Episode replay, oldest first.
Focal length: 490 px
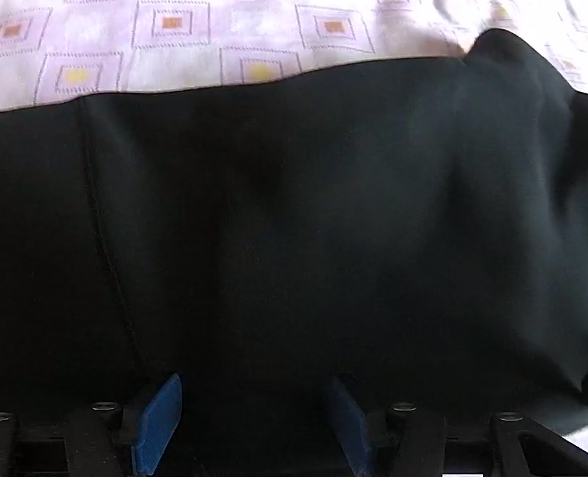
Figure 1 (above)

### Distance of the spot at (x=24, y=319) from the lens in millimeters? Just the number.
150

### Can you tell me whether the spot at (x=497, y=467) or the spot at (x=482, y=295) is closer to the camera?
spot at (x=497, y=467)

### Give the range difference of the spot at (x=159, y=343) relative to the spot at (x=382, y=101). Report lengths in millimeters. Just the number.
-48

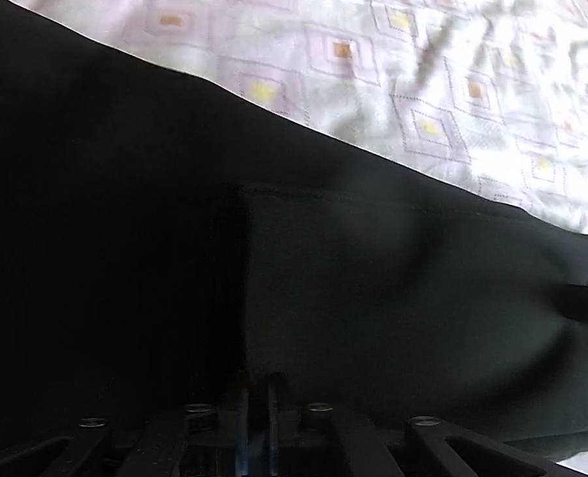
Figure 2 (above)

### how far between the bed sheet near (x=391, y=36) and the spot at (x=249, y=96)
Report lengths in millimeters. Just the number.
106

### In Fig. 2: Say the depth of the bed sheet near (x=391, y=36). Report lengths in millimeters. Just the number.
256

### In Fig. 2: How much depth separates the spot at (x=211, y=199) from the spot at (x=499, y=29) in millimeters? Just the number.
139

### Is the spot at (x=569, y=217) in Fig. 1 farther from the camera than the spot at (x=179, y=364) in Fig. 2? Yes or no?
yes

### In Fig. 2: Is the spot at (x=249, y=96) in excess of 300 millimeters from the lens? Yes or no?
no

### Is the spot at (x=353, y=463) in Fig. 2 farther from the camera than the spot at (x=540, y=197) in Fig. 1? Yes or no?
no

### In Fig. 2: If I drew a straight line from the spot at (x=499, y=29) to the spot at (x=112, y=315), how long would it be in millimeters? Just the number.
316

